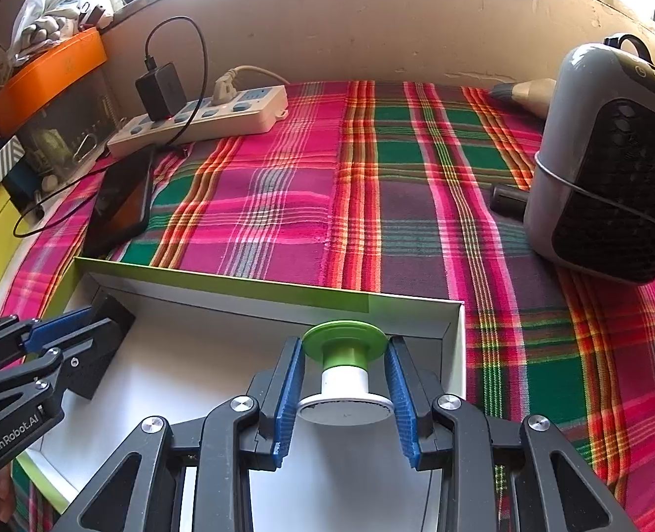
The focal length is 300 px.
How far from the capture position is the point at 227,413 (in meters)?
0.074

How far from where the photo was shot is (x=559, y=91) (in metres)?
0.092

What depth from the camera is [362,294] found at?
0.387ft

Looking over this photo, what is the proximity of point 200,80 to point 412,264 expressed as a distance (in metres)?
0.449

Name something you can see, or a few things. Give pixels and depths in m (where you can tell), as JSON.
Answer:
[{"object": "green-and-white spool", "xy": [344, 368], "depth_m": 0.102}, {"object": "grey portable speaker", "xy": [625, 160]}]

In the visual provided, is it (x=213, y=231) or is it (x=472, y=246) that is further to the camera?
(x=213, y=231)

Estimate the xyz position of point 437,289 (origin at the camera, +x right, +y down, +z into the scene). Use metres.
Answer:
(0.059, 0.013, 0.154)

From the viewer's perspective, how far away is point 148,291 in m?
0.163

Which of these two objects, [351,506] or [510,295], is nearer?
[351,506]

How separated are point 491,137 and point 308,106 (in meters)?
0.203

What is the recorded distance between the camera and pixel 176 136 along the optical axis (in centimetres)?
29.4

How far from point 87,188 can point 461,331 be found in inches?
17.31

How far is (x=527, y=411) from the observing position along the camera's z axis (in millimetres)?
107

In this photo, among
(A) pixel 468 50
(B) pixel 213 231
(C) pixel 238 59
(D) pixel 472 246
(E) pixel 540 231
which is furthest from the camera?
(C) pixel 238 59

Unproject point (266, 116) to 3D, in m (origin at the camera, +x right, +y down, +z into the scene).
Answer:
(-0.063, -0.150, 0.275)

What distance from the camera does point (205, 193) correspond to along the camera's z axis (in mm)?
231

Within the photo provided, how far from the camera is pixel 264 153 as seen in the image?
25.6cm

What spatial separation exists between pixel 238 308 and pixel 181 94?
322mm
